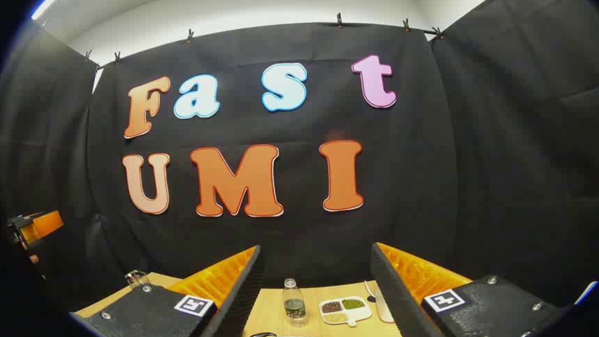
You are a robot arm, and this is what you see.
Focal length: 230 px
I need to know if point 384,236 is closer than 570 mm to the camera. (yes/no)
no
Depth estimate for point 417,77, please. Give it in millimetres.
876 mm from the camera.
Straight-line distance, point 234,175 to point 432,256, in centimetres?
That's roughly 92.8 cm.
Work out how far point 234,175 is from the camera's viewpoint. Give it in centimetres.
I'd say 79.5 cm.
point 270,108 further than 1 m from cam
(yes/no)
no
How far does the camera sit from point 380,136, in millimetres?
Roughly 849 mm from the viewpoint.
